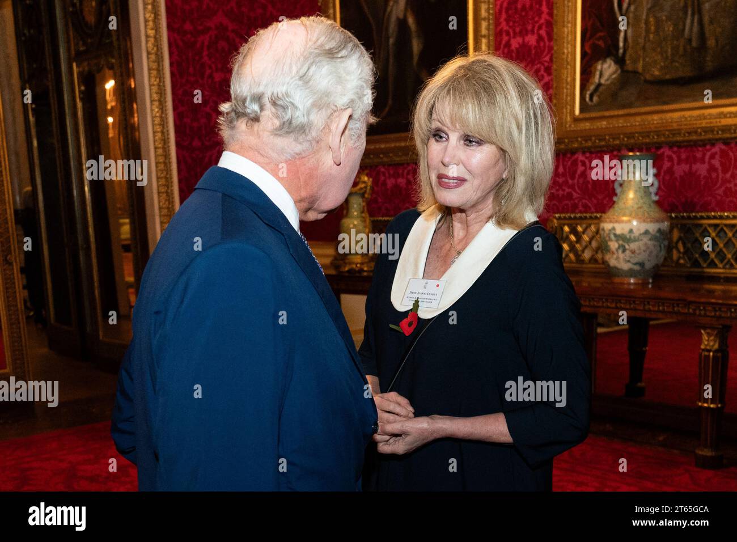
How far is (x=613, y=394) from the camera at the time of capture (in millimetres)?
4559

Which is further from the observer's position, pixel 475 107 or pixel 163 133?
pixel 163 133

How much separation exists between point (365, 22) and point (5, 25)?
5.89 m

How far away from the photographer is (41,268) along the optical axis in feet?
28.7

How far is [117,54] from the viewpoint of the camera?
234 inches

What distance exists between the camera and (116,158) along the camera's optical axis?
6211 mm

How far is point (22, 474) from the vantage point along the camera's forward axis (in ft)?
13.4

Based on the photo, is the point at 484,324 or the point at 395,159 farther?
the point at 395,159

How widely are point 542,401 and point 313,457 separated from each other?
2.61ft

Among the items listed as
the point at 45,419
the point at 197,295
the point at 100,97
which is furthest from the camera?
the point at 100,97

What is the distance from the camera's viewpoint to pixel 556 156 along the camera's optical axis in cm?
491

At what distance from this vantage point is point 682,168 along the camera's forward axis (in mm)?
4320

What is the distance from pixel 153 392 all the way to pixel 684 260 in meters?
3.91

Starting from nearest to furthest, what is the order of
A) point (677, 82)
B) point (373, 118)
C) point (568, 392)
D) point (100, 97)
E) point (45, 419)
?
1. point (373, 118)
2. point (568, 392)
3. point (677, 82)
4. point (45, 419)
5. point (100, 97)

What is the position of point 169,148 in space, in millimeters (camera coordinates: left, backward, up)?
(1639, -5777, 1005)

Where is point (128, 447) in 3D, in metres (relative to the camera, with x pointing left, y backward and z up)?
(0.50, -1.47, -0.37)

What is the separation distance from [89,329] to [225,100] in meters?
2.83

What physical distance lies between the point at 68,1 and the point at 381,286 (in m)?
5.63

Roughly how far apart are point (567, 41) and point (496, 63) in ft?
10.5

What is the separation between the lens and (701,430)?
147 inches

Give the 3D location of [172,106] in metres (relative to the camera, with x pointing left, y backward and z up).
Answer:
(1.62, -5.79, 1.35)

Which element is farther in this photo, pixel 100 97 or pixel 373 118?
pixel 100 97

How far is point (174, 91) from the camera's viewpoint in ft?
19.1
